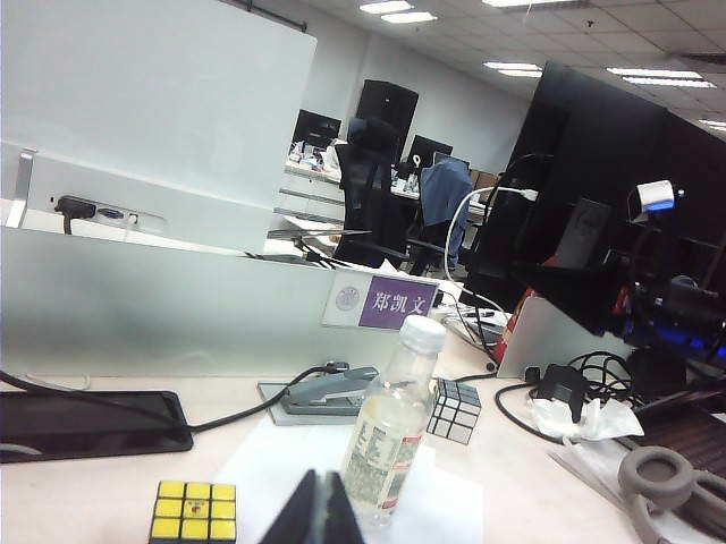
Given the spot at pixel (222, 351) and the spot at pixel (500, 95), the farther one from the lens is the spot at pixel (500, 95).
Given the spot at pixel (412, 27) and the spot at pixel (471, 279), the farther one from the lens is the spot at pixel (412, 27).
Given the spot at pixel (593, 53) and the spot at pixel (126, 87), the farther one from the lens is the spot at pixel (593, 53).
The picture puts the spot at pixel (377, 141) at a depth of 230 cm.
